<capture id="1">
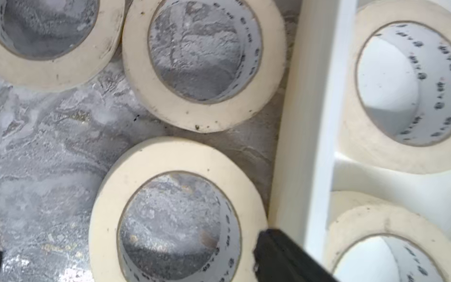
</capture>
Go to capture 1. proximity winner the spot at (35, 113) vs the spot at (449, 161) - The spot at (35, 113).
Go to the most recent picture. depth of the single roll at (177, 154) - 0.219 meters.
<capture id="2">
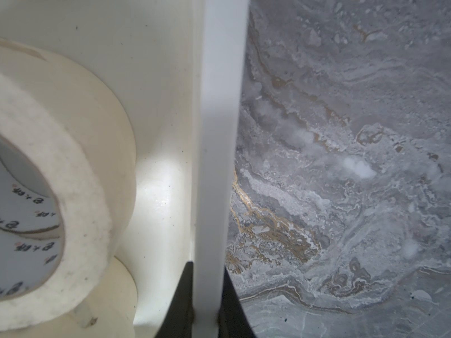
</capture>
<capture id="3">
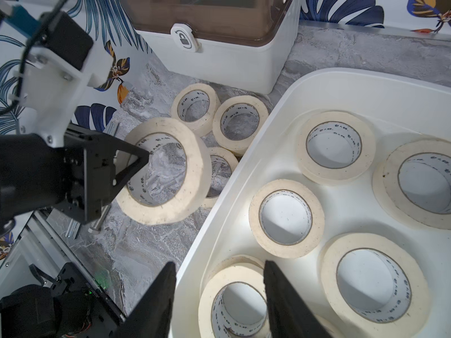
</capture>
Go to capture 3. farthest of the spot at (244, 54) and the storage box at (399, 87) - The spot at (244, 54).
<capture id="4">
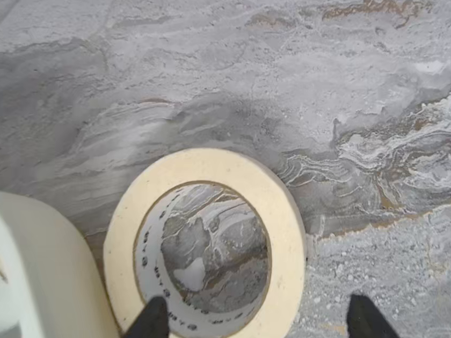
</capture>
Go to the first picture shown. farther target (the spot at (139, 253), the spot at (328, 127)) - The spot at (139, 253).
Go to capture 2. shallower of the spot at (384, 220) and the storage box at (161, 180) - The storage box at (161, 180).
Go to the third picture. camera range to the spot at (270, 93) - 0.426 meters.
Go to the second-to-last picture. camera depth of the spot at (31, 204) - 0.142 meters.
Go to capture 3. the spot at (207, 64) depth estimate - 0.408 meters.
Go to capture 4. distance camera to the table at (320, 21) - 0.234 meters.
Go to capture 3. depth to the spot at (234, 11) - 0.292 meters.
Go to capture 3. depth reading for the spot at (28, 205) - 0.140 meters.
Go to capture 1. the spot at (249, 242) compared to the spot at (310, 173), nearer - The spot at (310, 173).
